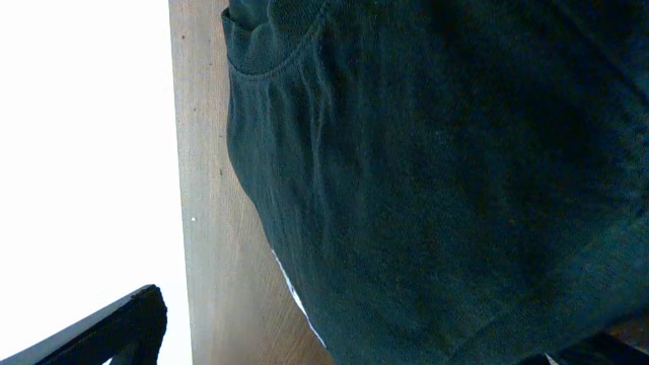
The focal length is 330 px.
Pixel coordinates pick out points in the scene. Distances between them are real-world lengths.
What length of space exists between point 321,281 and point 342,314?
0.012 m

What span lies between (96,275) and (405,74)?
0.481 m

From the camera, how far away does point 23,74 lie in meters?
0.230

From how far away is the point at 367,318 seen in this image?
94mm

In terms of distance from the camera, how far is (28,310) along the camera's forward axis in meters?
0.387

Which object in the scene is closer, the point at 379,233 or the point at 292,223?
the point at 379,233

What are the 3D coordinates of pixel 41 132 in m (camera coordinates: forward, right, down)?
(0.262, -0.225, -0.039)

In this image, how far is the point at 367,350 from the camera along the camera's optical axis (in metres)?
0.099

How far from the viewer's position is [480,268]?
6.7 centimetres

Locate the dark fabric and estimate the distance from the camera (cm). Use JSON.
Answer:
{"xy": [436, 172], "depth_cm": 6.9}

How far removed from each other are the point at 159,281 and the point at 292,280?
0.465m

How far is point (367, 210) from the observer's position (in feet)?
0.281

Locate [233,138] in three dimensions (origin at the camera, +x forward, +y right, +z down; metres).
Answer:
(0.158, -0.042, -0.021)

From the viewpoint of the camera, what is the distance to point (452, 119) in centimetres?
6.4

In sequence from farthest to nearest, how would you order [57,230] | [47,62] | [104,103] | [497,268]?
1. [57,230]
2. [104,103]
3. [47,62]
4. [497,268]

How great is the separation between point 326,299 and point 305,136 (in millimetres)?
53

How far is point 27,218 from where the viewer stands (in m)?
0.305

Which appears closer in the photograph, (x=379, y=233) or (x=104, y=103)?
(x=379, y=233)
